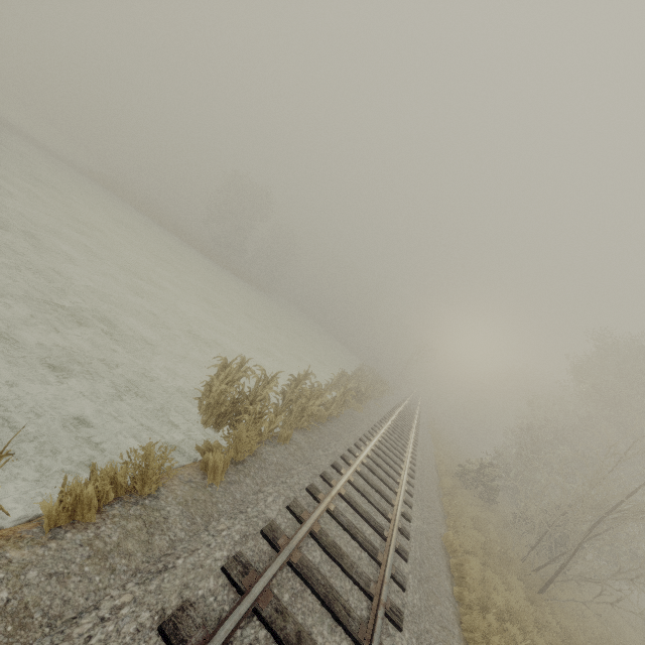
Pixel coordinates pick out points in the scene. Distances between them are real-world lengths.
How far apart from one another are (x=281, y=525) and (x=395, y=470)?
757 cm

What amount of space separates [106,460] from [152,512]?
6.18 feet

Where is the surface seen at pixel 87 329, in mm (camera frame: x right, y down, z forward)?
(-6162, 172, 8445)

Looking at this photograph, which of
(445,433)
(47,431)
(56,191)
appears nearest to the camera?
(47,431)

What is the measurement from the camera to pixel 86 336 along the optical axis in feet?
26.7

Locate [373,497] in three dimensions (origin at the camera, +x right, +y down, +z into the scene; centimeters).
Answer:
(134, 459, 846)

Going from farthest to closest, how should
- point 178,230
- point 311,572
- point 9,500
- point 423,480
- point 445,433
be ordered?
point 178,230 → point 445,433 → point 423,480 → point 311,572 → point 9,500

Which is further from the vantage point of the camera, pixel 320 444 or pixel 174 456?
pixel 320 444

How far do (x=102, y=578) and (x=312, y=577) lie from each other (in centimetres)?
278

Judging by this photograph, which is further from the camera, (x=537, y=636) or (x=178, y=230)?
(x=178, y=230)

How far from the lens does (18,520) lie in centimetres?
376

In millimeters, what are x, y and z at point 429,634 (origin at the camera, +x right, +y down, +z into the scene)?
(1864, 5418, 5602)

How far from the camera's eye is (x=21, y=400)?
5.31m

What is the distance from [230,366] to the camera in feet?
26.4

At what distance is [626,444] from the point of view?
21484 mm

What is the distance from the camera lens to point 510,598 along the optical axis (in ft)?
29.5

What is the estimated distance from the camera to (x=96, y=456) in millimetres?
5332

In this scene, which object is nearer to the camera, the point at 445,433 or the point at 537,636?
the point at 537,636
